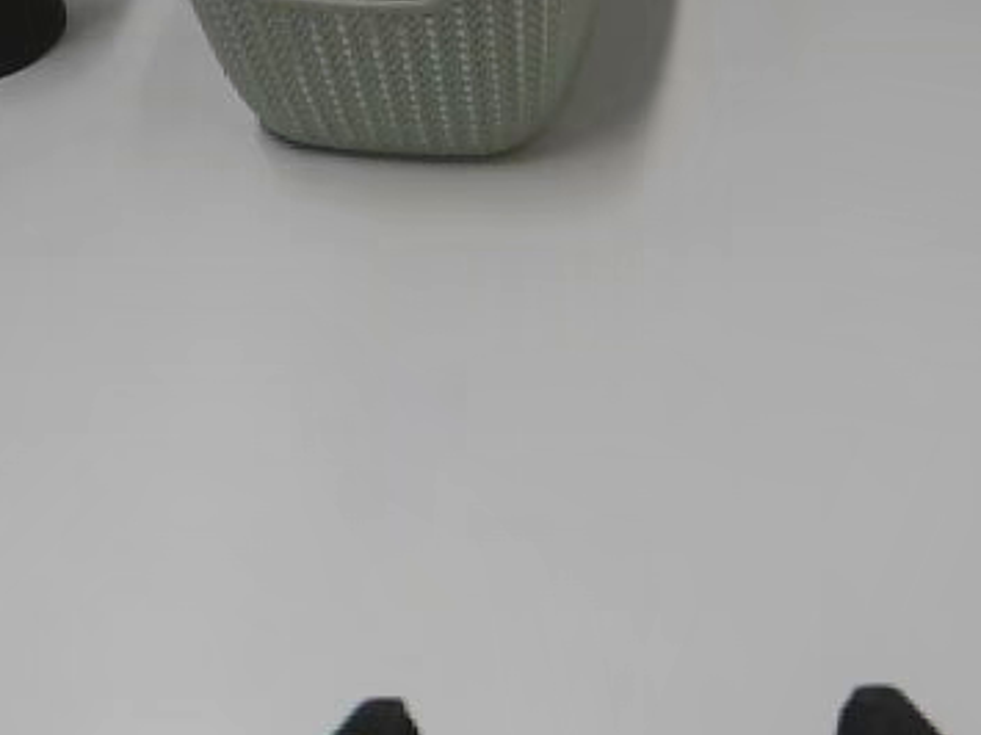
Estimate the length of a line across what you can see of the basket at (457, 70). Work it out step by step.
Physical span ≈ 13.9 cm
Edges: (205, 30), (587, 30)
Span in pixels = 587 - 205 = 382 px
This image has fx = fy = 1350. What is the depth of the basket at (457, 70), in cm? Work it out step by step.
Depth = focal length × physical span / span in pixels = 1350 × 13.9 / 382 = 49.1 cm
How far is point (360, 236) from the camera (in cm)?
49.9
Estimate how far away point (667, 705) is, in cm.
37.6
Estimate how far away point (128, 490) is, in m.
0.426
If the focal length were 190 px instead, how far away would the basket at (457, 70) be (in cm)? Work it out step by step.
Depth = focal length × physical span / span in pixels = 190 × 13.9 / 382 = 6.9 cm
